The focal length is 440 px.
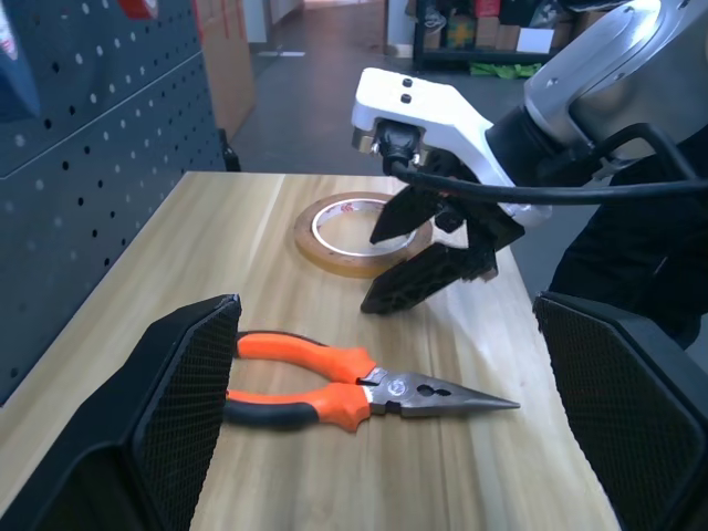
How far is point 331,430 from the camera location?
0.685 feet

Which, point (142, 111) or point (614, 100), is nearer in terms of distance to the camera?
point (614, 100)

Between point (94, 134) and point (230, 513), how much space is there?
0.251 meters

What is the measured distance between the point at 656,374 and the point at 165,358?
0.076 meters

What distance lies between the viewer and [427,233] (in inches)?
12.73

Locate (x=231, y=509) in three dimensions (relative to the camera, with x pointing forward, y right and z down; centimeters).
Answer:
(18.0, -5.0, 10.1)

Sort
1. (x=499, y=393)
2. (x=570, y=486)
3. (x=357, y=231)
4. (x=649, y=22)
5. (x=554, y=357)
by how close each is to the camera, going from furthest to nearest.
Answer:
(x=357, y=231) > (x=499, y=393) > (x=570, y=486) > (x=649, y=22) > (x=554, y=357)

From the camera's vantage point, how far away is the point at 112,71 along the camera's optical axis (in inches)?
11.91

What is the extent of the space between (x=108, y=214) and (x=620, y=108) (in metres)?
0.309

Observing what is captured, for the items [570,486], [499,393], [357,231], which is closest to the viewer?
[570,486]

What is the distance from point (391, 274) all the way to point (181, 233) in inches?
7.11

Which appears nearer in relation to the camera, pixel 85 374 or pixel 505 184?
pixel 505 184

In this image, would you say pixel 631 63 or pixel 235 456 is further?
pixel 235 456

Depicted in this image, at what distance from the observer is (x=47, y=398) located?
0.724 ft

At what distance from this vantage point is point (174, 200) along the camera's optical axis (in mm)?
383

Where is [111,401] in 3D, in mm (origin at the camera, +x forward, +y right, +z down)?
(62, -35, 19)

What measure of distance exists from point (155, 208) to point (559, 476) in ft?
1.139

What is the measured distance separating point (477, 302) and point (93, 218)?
0.257 metres

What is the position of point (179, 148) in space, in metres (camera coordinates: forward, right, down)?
(0.416, -0.165, -0.114)

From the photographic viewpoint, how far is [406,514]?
0.180 metres

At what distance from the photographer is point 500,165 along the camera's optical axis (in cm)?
20.2

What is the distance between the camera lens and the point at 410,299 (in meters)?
0.254

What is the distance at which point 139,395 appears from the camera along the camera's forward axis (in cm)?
6.2
